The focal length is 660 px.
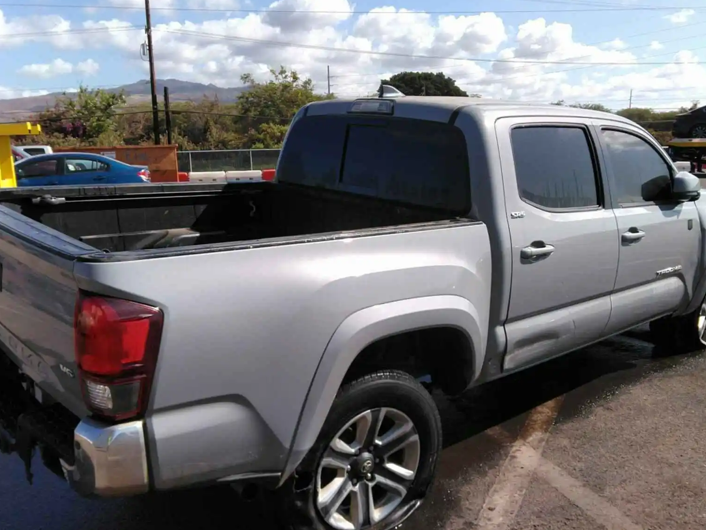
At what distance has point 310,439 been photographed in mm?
2550

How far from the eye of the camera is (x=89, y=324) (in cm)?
209

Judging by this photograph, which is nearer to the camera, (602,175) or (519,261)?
(519,261)

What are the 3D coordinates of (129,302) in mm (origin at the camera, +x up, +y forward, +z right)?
(-118, 2086, -712)

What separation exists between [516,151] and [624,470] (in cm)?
187

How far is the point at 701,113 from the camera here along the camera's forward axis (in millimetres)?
25306

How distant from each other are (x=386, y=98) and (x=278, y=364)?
2.14 m

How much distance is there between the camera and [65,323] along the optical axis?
7.38 feet

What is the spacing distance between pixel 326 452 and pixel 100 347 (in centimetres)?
109

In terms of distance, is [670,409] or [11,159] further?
[11,159]

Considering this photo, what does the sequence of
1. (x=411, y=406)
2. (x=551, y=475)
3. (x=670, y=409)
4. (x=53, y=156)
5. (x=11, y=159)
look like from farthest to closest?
(x=53, y=156)
(x=11, y=159)
(x=670, y=409)
(x=551, y=475)
(x=411, y=406)

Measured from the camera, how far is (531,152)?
11.8 feet

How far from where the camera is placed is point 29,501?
3.35m

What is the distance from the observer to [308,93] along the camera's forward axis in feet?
166

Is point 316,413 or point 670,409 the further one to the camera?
point 670,409

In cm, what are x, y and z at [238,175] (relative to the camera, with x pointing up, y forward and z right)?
(325, 2399, -414)

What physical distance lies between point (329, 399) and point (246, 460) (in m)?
0.40

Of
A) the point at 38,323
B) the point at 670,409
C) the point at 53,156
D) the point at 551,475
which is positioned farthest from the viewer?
the point at 53,156

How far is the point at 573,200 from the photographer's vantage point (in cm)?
383

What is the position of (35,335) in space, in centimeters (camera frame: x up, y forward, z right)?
(-27, 251, -122)

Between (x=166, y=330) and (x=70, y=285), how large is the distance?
1.18 ft

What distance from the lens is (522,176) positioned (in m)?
3.47

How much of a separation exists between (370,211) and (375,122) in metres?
0.54
